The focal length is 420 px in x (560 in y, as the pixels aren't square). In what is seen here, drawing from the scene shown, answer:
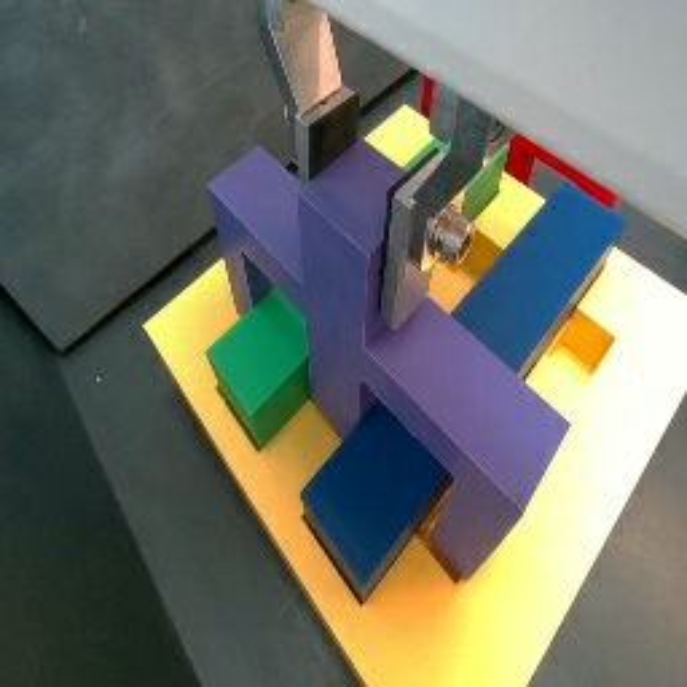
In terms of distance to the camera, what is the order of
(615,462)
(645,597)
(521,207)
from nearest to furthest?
(615,462) → (645,597) → (521,207)

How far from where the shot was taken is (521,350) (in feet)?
0.622

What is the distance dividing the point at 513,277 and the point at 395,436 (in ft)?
0.296

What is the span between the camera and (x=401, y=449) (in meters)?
0.173

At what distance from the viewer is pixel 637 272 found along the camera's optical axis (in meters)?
0.239

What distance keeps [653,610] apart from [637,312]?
11.6 centimetres

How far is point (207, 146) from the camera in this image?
0.343 meters

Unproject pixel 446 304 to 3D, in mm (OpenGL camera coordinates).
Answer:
(63, 18, -238)

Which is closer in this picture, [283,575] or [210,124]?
[283,575]

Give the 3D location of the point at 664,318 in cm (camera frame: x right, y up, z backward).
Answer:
(17.8, 1.2, -22.5)

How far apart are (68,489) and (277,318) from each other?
0.136 meters

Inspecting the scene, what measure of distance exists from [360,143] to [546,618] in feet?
0.513

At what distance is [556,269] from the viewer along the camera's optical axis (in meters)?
0.209

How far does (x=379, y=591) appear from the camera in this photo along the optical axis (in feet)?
0.579

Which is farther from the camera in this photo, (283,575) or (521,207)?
(521,207)

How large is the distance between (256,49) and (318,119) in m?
0.272

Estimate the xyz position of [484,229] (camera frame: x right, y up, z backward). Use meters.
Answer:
(0.093, 0.055, -0.262)

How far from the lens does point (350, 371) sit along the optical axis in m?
0.165

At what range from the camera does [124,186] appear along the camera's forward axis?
1.039ft

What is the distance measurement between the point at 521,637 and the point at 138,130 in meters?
0.344

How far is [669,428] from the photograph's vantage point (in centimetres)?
25.4

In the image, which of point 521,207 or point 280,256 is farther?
point 521,207

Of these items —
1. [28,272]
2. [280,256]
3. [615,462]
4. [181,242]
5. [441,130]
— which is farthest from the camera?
[181,242]
